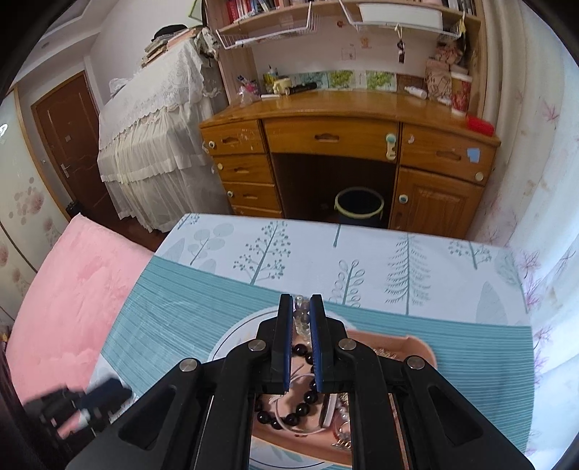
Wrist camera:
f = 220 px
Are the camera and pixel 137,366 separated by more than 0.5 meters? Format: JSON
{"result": false}
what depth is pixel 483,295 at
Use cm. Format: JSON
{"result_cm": 20.5}
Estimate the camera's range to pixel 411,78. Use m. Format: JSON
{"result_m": 0.727}
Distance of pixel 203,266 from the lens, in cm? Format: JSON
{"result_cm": 31.4}
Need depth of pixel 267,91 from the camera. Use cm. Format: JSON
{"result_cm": 94.6}
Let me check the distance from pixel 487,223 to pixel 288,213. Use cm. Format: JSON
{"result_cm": 85.2}
